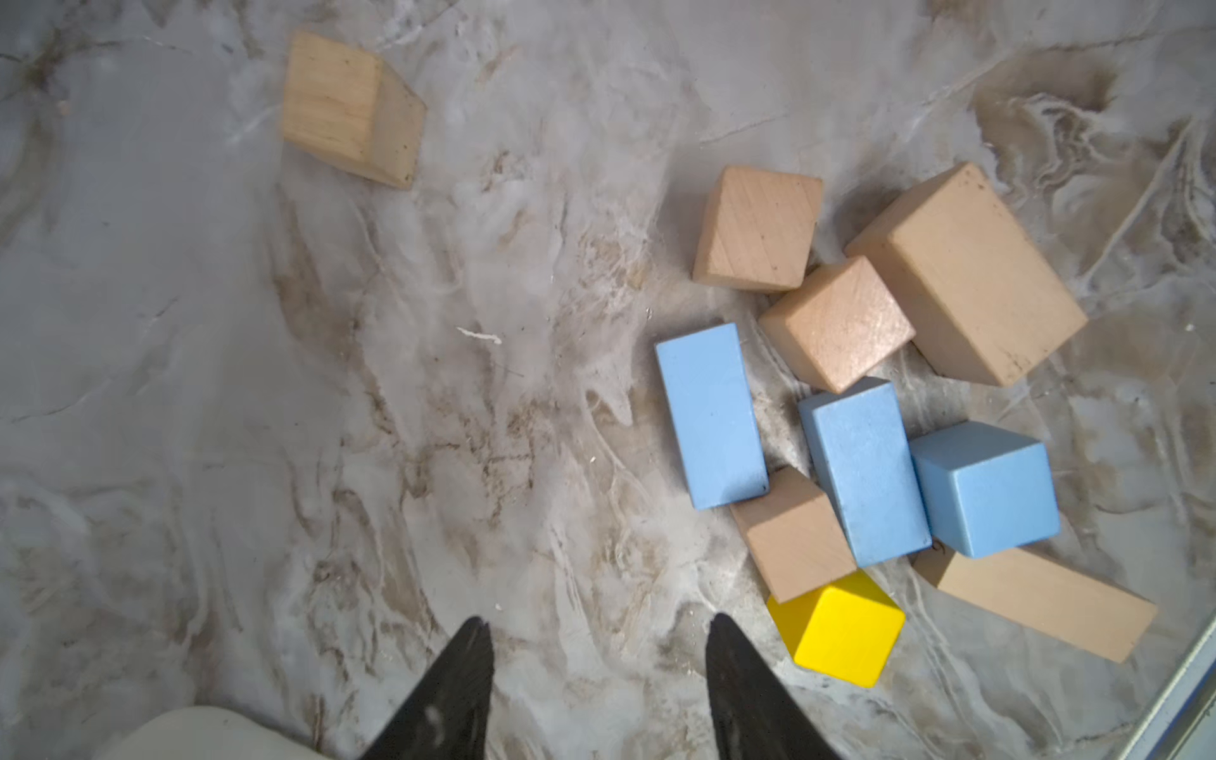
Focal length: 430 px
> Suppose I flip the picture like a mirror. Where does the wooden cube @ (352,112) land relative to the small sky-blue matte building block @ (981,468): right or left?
Right
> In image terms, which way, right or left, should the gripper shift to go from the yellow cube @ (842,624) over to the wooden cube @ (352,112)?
Left
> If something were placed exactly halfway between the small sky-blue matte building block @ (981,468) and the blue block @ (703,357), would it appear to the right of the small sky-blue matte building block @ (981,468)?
No
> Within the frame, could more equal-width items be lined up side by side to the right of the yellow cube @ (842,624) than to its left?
No
